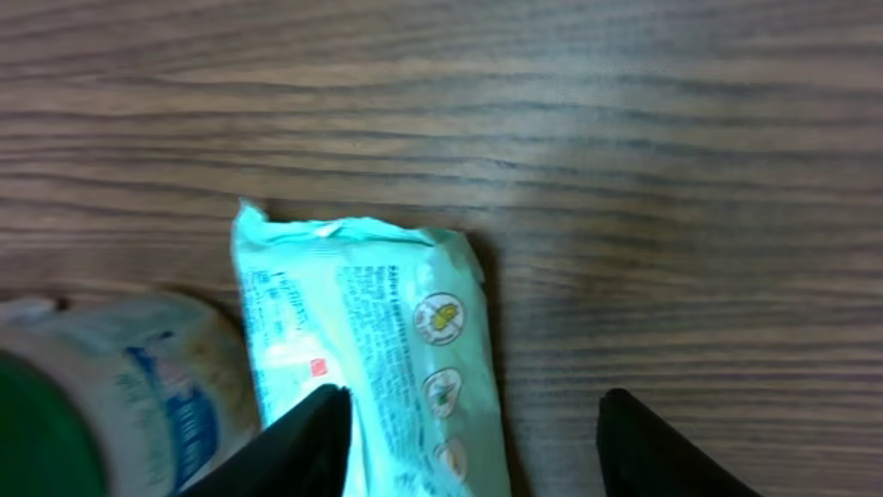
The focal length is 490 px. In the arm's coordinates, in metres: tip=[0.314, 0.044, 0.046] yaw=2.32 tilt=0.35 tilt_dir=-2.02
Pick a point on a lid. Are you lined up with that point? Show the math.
Lid: pixel (51, 469)
Going straight down, the gripper lands at: (495, 349)
Offset right in the picture ≈ -0.084 m
Offset up in the picture ≈ -0.012 m
Picture right, in the arm's axes = (cos(yaw), sin(yaw)) = (cos(2.32), sin(2.32)) = (-0.681, 0.732)
Picture up, in the arm's axes = (-sin(yaw), cos(yaw)) = (-0.732, -0.681)
Move = offset right × picture right + offset up × picture up = -0.084 × (-0.681, 0.732) + (-0.012) × (-0.732, -0.681) = (0.066, -0.053) m
Target = tip + move = (0.314, 0.044) + (0.066, -0.053) = (0.380, -0.009) m
Distance to move = √(0.066² + (-0.053)²) = 0.085 m
Lined up (within 0.02 m)? 0.085 ≥ 0.02, so no
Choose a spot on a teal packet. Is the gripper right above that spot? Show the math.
Teal packet: pixel (363, 295)
Going straight down, the gripper lands at: (495, 349)
Offset right in the picture ≈ -0.032 m
Offset up in the picture ≈ 0.017 m
Picture right, in the arm's axes = (cos(yaw), sin(yaw)) = (cos(2.32), sin(2.32)) = (-0.681, 0.732)
Picture up, in the arm's axes = (-sin(yaw), cos(yaw)) = (-0.732, -0.681)
Move = offset right × picture right + offset up × picture up = -0.032 × (-0.681, 0.732) + 0.017 × (-0.732, -0.681) = (0.009, -0.035) m
Target = tip + move = (0.314, 0.044) + (0.009, -0.035) = (0.323, 0.009) m
Distance to move = √(0.009² + (-0.035)²) = 0.036 m
Lined up (within 0.02 m)? 0.036 ≥ 0.02, so no
